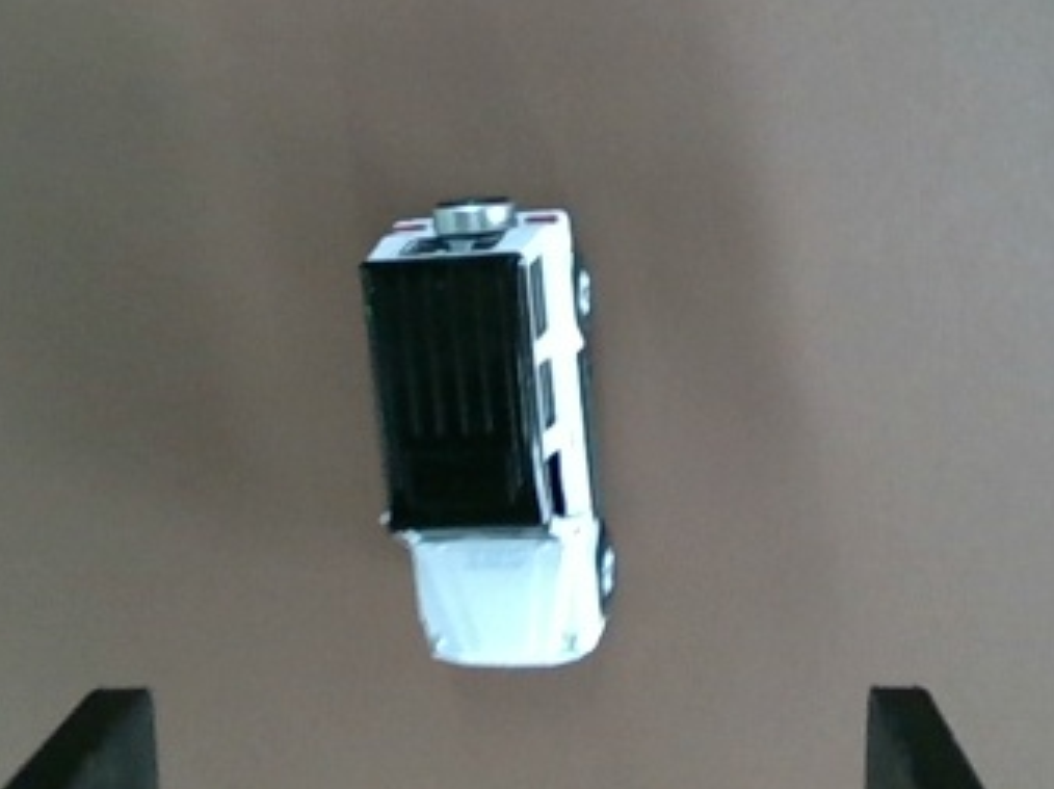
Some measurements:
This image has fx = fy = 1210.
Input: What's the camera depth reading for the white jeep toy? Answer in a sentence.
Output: The depth is 29.1 centimeters.
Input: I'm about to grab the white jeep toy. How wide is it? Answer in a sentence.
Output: It's about 5.6 centimeters across.
